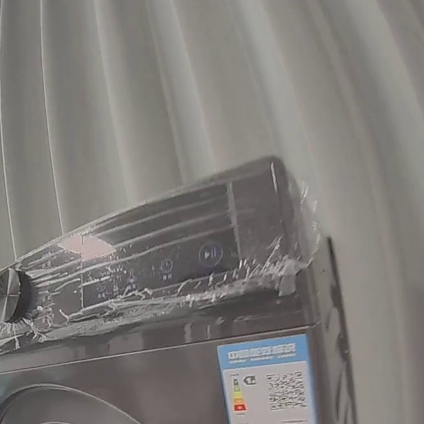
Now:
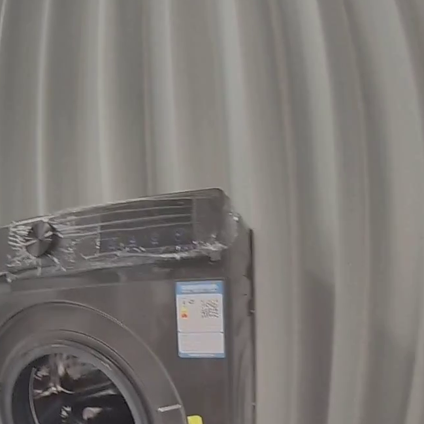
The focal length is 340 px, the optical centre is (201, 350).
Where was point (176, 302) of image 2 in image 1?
[222, 383]
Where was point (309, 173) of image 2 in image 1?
[393, 150]
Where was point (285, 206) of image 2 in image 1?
[369, 199]
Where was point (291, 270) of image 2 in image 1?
[390, 286]
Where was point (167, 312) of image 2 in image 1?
[210, 403]
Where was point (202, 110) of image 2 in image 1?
[237, 98]
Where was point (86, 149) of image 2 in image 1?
[108, 174]
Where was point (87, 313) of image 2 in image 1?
[87, 404]
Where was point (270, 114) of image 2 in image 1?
[325, 83]
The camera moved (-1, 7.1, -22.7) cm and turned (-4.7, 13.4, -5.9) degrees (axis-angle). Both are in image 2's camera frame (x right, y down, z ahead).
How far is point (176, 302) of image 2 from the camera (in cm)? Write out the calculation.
Same point in image 1: (222, 383)
Lens distortion: small
With the camera's turn undone = (222, 383) rotated by (4.7, -13.4, 5.9) degrees = (140, 353)
Parallax in y = 353 - 302 = 51 px
Pixels from centre = 353 - 350 = 3 px
Depth = (focal length × move down - pixels from centre × move ahead) / parallax = (340 × 7.1 - 3 × (-22.7)) / 51 = (2414 - (-68.1)) / 51 = 2482.1 / 51 = 48.7 cm
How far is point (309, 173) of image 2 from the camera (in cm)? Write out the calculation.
Same point in image 1: (393, 150)
Lens distortion: too large to triangulate
Depth by eye ≈ 80.4 cm
